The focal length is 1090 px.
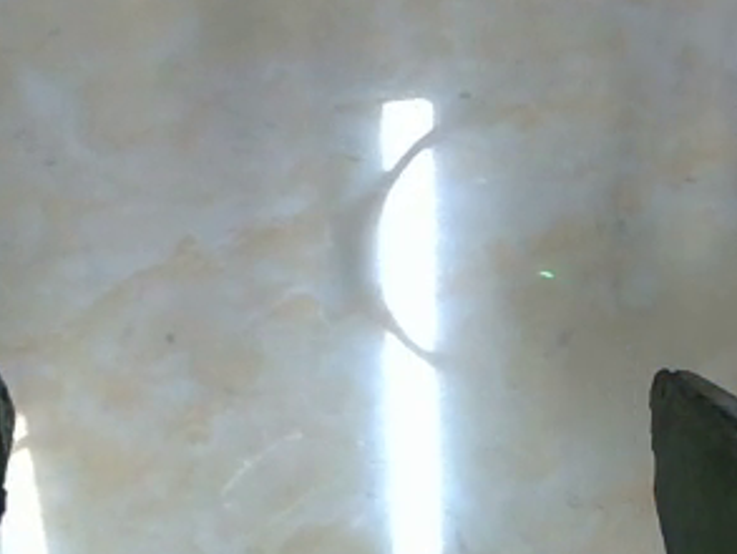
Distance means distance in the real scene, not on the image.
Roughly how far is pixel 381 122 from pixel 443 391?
0.083m

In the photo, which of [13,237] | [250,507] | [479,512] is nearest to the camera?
[13,237]

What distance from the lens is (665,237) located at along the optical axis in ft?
1.134

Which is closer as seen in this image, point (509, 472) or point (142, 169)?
point (142, 169)

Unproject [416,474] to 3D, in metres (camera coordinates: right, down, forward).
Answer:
(0.014, 0.059, 0.330)

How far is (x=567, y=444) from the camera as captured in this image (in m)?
0.346

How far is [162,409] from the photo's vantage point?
30.0cm

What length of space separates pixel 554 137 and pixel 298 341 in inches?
3.85

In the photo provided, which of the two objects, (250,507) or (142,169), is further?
(250,507)

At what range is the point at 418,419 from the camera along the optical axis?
1.073 feet

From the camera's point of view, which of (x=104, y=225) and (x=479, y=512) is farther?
(x=479, y=512)

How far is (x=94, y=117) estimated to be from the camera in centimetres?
28.2

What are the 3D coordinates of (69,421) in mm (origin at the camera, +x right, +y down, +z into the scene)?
(-81, 39, 292)

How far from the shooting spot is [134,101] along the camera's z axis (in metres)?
0.284

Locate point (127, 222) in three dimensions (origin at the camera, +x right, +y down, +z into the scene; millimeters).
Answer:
(-65, -15, 289)

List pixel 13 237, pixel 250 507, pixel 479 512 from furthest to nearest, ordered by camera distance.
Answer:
pixel 479 512 → pixel 250 507 → pixel 13 237

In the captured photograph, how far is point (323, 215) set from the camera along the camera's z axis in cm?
30.7

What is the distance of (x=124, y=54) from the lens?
28.1cm

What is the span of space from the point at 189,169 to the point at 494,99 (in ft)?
0.301

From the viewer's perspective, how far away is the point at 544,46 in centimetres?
32.1

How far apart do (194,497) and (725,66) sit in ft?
0.684

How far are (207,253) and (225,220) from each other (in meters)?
0.010

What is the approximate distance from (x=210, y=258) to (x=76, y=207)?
0.038 meters
